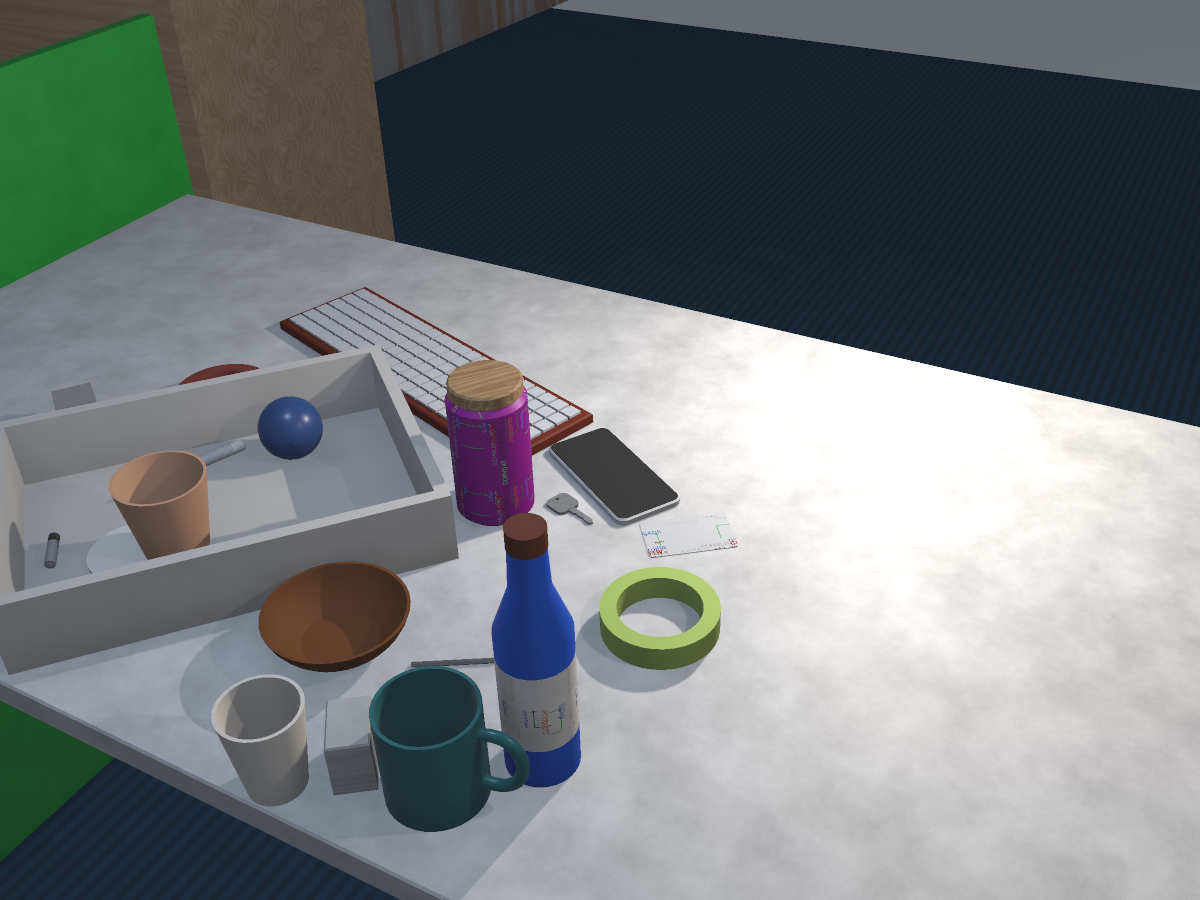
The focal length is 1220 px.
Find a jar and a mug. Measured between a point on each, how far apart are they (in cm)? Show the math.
Jar: at (490, 441), depth: about 113.6 cm
Mug: at (444, 769), depth: about 86.9 cm
Gap across the image: about 23.5 cm
Depth gap = 113.6 - 86.9 = 26.7 cm
Distance = sqrt(gap across the image^2 + depth gap^2) = sqrt(23.5^2 + 26.7^2) = 35.6 cm
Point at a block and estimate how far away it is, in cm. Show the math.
Location: (350, 746)
Opposite edges: (344, 698), (354, 792)
Apparent size = sqrt((354 - 344)^2 + (792 - 698)^2) = 95 px
Actual size: about 7.0 cm
Distance = focal length * actual size / apparent size = 1220 * 7.0 / 95 = 89.9 cm
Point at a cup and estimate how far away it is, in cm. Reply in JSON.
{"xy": [169, 517], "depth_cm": 111.1}
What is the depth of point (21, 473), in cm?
126.4
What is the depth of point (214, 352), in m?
1.494
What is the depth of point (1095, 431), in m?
1.308
